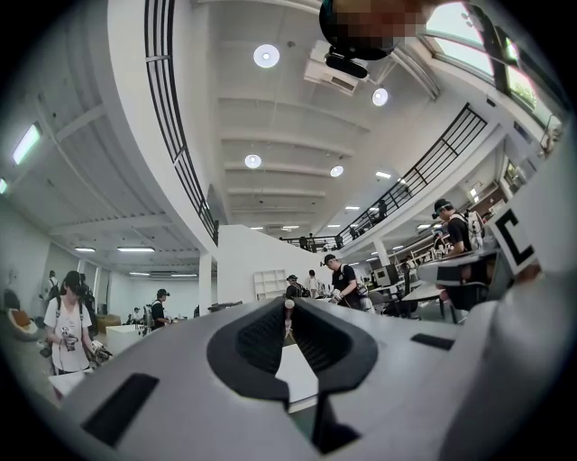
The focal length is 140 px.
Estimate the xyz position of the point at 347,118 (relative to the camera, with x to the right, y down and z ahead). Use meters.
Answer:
(2.327, -4.355, 4.167)

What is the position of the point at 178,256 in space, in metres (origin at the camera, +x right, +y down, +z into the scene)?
(-3.381, 0.810, 3.569)

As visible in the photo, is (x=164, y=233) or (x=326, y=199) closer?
(x=164, y=233)

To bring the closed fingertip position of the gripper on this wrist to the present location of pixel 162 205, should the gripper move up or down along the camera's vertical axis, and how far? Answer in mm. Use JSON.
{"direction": "up", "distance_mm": 409}

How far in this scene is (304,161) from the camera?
20.597 feet

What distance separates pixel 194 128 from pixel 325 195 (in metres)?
7.873

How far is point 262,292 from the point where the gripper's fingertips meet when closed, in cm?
439.2

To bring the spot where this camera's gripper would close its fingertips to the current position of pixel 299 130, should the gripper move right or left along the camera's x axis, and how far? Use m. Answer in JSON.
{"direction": "right", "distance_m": 0.478}

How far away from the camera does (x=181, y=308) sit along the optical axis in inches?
196.83

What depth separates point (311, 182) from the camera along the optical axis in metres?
7.584

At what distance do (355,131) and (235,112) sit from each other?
4.941 meters

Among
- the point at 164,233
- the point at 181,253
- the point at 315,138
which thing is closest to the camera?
the point at 164,233

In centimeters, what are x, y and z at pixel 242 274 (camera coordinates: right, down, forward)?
(-143.5, 142.0, 417.4)

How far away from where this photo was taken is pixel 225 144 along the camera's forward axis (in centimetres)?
472.4

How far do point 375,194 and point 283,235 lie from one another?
733.4 cm

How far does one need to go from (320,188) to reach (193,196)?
713.3cm

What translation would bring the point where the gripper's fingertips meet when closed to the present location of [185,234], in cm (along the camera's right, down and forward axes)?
(-205.9, 3.3, 226.2)

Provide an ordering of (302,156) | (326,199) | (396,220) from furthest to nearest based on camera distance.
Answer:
1. (326,199)
2. (302,156)
3. (396,220)

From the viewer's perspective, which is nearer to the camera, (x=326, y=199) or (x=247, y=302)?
(x=247, y=302)

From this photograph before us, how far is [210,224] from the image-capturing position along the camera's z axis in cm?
438.0

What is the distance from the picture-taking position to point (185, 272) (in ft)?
17.641

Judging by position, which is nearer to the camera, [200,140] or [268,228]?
[200,140]

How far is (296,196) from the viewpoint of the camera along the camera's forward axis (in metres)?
8.221

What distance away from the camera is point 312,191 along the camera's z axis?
26.857 feet

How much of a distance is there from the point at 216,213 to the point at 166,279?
4297 millimetres

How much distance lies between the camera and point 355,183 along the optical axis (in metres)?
6.622

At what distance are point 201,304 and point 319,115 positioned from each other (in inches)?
282.00
